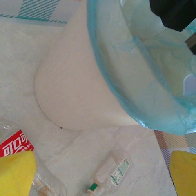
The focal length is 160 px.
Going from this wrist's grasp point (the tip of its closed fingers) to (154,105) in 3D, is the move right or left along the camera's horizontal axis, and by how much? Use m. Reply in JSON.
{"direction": "right", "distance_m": 0.056}

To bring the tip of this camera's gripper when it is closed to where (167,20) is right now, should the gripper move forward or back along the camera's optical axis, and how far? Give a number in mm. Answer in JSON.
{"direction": "forward", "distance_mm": 23}

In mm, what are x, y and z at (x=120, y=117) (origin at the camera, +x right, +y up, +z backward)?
(32, -27, -226)

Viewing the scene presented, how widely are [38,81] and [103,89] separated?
8.05 inches

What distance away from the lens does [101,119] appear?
257 millimetres

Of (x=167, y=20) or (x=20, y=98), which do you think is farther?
(x=20, y=98)

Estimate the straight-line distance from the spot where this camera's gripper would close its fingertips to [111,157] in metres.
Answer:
0.402

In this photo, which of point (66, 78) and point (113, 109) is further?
point (66, 78)

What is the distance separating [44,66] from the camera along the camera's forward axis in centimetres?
32.0

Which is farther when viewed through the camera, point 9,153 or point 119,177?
point 119,177

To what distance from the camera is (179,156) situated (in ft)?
0.267

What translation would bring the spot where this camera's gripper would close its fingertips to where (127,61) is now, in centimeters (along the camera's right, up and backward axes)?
(2.5, 7.0, -5.8)

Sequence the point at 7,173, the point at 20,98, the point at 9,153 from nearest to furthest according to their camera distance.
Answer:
the point at 7,173 < the point at 9,153 < the point at 20,98

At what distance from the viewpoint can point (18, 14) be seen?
41.1 cm

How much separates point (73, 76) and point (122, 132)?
0.348m

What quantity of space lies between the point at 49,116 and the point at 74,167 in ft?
0.462

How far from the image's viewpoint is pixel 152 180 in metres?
0.551

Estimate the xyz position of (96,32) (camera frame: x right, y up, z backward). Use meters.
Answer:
(-0.002, 0.066, -0.163)

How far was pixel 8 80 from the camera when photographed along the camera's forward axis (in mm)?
354

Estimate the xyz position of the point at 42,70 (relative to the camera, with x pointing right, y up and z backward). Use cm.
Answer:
(-11.0, 5.5, -32.3)

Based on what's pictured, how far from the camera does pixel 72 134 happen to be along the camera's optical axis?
0.412 metres

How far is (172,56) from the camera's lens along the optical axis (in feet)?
1.160

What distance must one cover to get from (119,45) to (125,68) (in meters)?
0.022

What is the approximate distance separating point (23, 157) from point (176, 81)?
336mm

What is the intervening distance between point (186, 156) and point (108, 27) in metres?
0.125

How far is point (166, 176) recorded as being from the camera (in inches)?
23.96

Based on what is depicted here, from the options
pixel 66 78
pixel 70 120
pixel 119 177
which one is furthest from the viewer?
pixel 119 177
